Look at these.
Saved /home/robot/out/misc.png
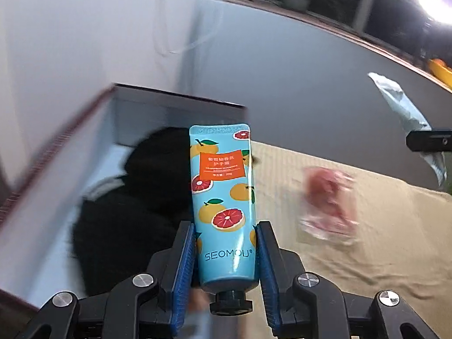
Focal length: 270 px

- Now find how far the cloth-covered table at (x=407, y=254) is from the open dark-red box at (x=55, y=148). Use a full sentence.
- The actual distance between the open dark-red box at (x=55, y=148) and the cloth-covered table at (x=407, y=254) is close to 46.5 cm.
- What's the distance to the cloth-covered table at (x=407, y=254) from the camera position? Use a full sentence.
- The z-distance from the camera to the cloth-covered table at (x=407, y=254) is 31.5 cm.
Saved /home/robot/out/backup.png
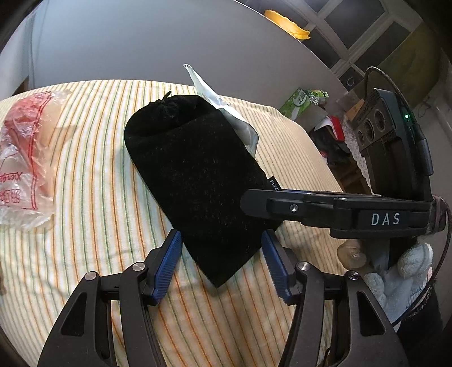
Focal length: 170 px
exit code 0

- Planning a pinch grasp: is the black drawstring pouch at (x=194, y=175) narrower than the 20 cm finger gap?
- Yes
